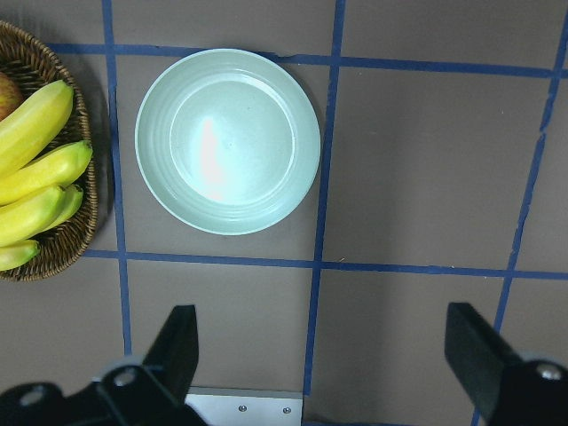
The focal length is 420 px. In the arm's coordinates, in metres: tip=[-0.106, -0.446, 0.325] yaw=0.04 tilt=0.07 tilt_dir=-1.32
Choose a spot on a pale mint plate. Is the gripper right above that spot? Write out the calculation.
Pale mint plate: pixel (227, 137)
Where the gripper would land: (302, 169)
Error right in the image: about -0.083 m
Error up in the image: about 0.035 m
Image right, in the arm's axes = (cos(yaw), sin(yaw)) = (cos(0.04), sin(0.04)) = (0.999, 0.040)
Image up, in the arm's axes = (-sin(yaw), cos(yaw)) = (-0.040, 0.999)
Move = error right * image right + error up * image up = -0.083 * (0.999, 0.040) + 0.035 * (-0.040, 0.999) = (-0.084, 0.032) m
Target = tip + move = (-0.106, -0.446) + (-0.084, 0.032) = (-0.190, -0.414) m
Distance to move = sqrt((-0.084)^2 + 0.032^2) = 0.090 m
Lined up (within 0.02 m)? 0.090 >= 0.02, so no
